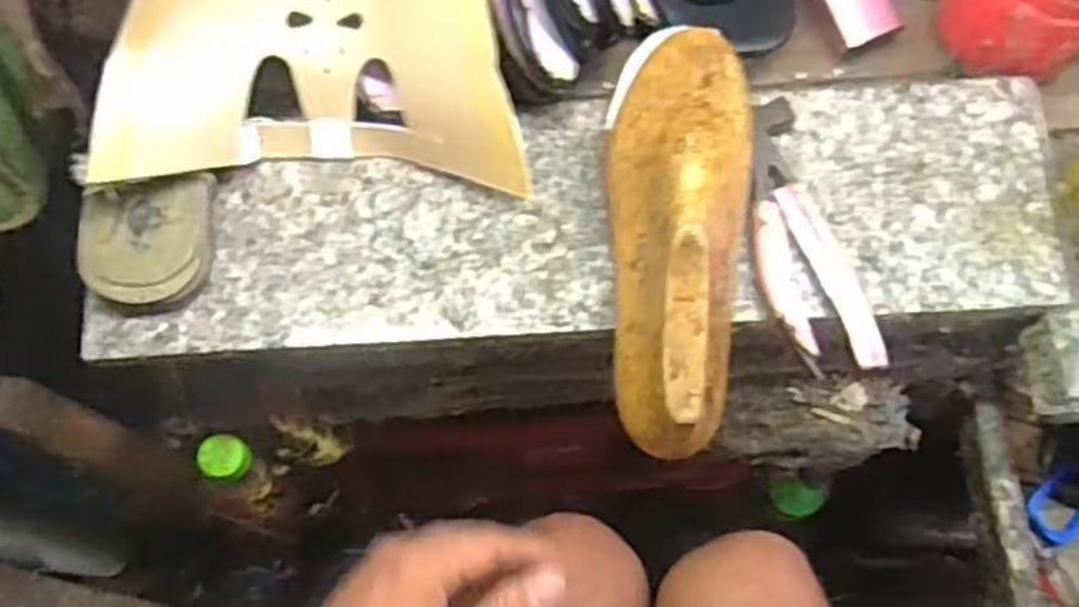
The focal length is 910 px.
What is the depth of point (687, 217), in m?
0.446
